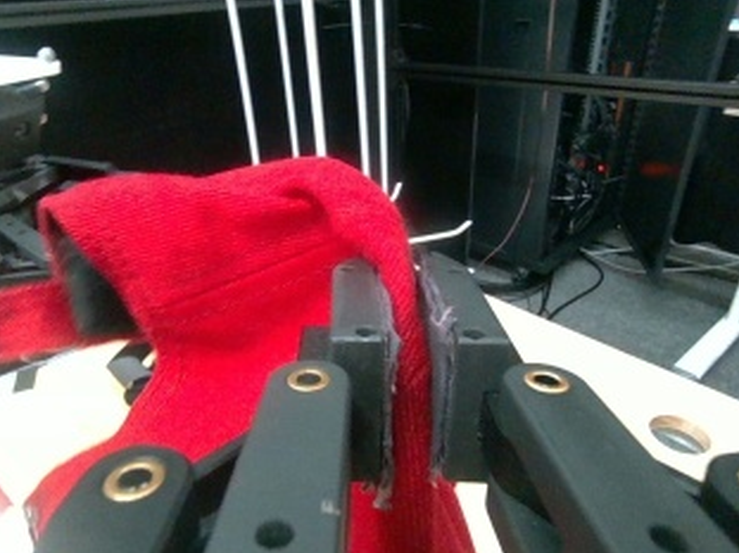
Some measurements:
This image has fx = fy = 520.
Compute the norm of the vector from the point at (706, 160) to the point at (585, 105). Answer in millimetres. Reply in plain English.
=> Between the point at (706, 160) and the point at (585, 105), the distance is 500 millimetres.
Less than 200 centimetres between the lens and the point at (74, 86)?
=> yes
